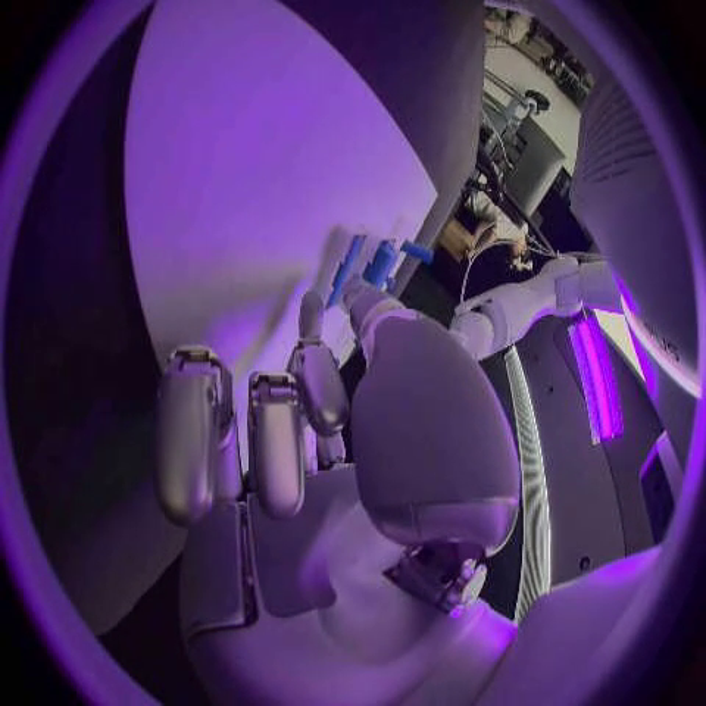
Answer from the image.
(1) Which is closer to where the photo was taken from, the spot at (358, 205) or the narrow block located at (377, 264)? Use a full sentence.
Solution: Of the spot at (358, 205) and the narrow block located at (377, 264), the camera is closer to the spot at (358, 205).
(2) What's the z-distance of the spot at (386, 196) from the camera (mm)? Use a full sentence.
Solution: In this image, the depth of the spot at (386, 196) is roughly 149 mm.
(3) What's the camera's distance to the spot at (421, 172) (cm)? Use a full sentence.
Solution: The distance from the camera to the spot at (421, 172) is 17.8 cm.
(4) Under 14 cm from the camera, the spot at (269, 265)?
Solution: Yes.
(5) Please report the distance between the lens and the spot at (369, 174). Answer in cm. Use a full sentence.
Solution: The distance from the camera to the spot at (369, 174) is 11.3 cm.
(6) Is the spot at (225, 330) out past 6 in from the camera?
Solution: No.
